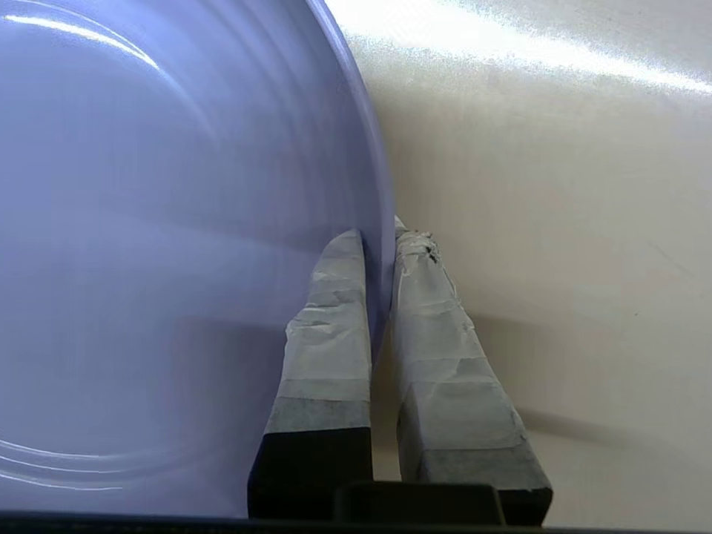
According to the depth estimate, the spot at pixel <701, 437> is 15 cm from the camera.
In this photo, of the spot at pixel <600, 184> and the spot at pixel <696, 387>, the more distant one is the spot at pixel <696, 387>.
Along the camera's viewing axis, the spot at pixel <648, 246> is 13 cm out.
